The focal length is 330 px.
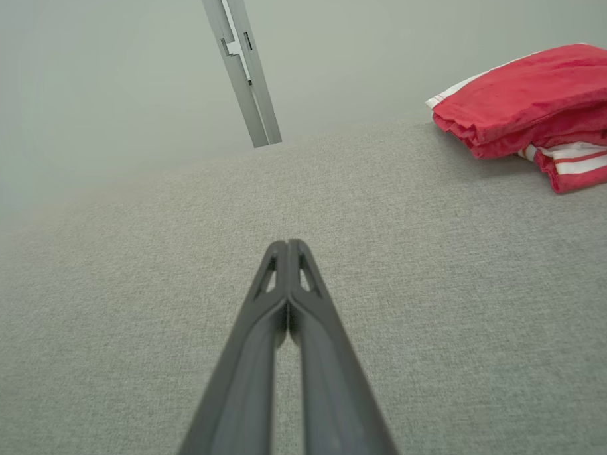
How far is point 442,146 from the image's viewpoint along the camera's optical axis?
1.138 ft

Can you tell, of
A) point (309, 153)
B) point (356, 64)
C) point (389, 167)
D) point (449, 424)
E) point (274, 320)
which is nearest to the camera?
point (274, 320)

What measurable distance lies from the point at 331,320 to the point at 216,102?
789 millimetres

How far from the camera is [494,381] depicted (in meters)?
0.17

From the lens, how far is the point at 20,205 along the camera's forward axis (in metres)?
0.95

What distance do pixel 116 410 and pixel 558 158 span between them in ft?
1.16

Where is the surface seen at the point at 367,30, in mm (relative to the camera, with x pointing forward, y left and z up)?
(661, -130, 397)

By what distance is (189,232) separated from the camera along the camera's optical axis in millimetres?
322

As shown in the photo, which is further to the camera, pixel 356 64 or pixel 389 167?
pixel 356 64

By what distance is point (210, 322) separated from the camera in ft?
0.76

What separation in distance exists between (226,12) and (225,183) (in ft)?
1.55

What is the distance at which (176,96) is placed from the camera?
755 millimetres

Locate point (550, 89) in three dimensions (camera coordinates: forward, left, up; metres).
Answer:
(0.259, -0.190, 0.106)

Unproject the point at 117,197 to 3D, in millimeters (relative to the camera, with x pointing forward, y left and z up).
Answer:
(454, 270, 43)

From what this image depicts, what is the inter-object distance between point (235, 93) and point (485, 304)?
27.86 inches

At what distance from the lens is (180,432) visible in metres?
0.18

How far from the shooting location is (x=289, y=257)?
0.314ft

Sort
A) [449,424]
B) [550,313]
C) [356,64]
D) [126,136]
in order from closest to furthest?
1. [449,424]
2. [550,313]
3. [356,64]
4. [126,136]

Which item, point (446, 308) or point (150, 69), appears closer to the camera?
point (446, 308)

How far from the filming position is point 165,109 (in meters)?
0.78

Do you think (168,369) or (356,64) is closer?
(168,369)

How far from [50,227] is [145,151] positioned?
1.531 feet

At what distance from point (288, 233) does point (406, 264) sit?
10.0 cm
